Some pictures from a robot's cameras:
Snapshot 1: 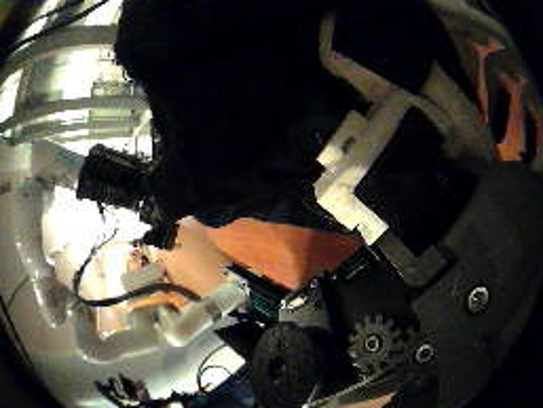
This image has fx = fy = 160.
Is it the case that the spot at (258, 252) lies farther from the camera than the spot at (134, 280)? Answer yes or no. no
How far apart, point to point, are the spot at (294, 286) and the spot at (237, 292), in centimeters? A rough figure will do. 30 centimeters
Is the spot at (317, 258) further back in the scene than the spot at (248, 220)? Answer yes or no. no
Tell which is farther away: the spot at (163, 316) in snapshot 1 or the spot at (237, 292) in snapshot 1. the spot at (237, 292) in snapshot 1
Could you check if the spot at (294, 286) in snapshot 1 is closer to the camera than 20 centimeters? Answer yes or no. no
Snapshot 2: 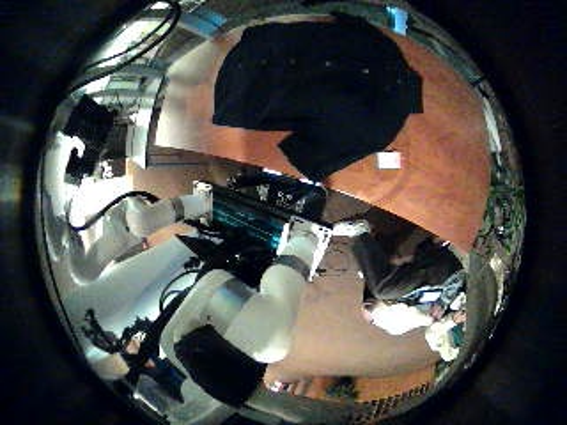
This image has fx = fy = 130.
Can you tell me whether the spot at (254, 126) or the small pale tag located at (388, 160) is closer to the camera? the small pale tag located at (388, 160)
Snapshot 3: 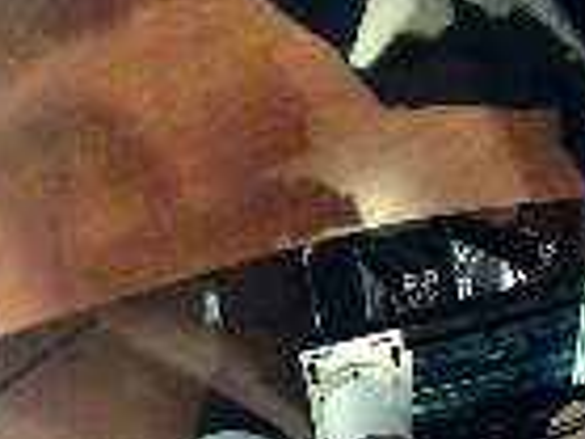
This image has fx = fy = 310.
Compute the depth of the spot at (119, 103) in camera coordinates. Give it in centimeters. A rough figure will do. 32 centimeters
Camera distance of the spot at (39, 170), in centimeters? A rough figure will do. 31 centimeters
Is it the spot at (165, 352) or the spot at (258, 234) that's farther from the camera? the spot at (165, 352)
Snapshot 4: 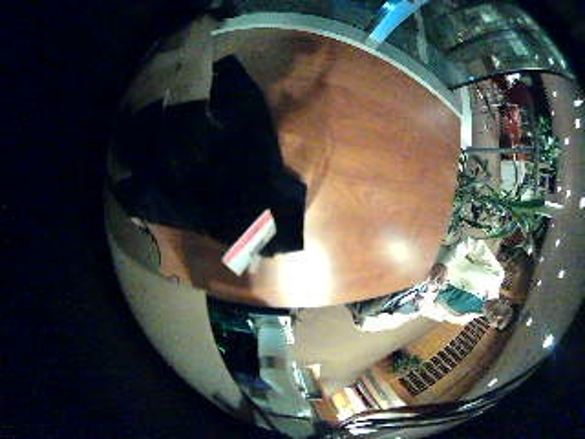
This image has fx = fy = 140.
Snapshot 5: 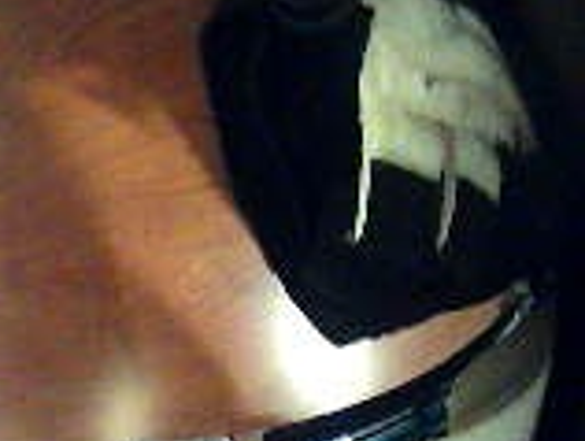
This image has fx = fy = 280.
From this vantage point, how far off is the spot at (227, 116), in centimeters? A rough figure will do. 17 centimeters
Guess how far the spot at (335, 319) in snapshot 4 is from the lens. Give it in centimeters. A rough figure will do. 122 centimeters
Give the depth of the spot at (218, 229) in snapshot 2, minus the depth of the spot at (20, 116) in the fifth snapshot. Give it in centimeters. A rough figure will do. 43 centimeters
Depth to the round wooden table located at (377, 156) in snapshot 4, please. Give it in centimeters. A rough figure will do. 27 centimeters
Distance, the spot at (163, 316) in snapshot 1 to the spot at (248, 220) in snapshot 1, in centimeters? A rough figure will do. 44 centimeters
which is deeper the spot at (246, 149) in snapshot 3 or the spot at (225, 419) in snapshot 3 the spot at (225, 419) in snapshot 3
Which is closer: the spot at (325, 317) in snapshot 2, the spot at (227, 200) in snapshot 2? the spot at (227, 200) in snapshot 2
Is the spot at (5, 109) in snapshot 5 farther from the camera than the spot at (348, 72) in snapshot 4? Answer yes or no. no
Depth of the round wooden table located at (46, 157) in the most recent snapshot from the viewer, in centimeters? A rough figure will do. 13 centimeters
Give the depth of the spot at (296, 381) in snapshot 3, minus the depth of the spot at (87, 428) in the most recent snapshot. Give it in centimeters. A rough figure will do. 95 centimeters
